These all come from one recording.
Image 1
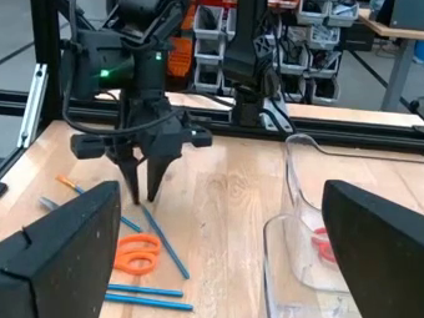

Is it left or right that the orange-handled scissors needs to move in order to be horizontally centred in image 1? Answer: right
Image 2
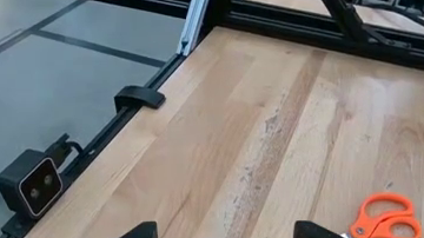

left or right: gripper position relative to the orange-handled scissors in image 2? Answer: left
